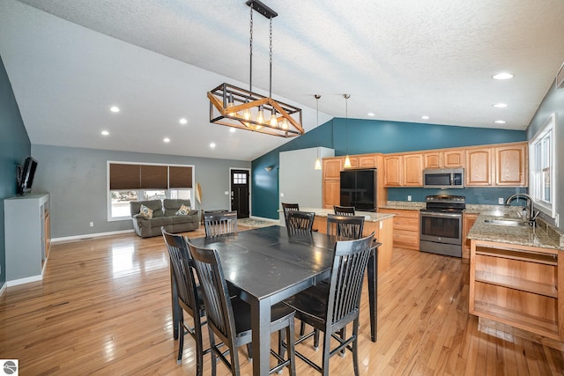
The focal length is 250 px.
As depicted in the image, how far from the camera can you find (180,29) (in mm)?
2496

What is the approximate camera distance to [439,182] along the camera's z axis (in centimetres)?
491

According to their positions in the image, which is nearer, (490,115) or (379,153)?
(490,115)

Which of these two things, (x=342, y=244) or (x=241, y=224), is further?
(x=241, y=224)

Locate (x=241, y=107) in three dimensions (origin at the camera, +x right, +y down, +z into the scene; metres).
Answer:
(-0.32, -0.64, 1.94)

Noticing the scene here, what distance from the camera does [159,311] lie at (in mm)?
2676

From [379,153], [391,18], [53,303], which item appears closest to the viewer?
[391,18]

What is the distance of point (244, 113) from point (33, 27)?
112 inches

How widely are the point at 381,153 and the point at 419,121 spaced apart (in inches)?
38.9

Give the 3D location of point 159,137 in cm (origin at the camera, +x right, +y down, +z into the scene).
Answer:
(-325, -133, 648)

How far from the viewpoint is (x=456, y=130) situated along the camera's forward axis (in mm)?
5008

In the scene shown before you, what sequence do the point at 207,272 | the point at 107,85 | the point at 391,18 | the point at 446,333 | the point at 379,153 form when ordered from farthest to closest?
the point at 379,153 → the point at 107,85 → the point at 446,333 → the point at 391,18 → the point at 207,272

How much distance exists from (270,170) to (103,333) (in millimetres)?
7123

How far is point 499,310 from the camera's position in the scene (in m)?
2.27

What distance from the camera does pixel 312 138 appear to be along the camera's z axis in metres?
7.72

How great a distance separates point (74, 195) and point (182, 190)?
9.08 ft

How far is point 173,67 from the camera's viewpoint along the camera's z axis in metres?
4.09

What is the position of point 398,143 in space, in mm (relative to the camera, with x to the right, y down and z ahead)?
(2757, -1061, 5785)

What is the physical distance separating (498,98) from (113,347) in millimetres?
4673

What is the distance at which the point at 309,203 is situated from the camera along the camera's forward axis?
6965 millimetres

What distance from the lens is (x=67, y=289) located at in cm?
324

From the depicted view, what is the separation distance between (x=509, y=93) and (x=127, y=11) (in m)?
3.97

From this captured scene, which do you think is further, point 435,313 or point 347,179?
point 347,179
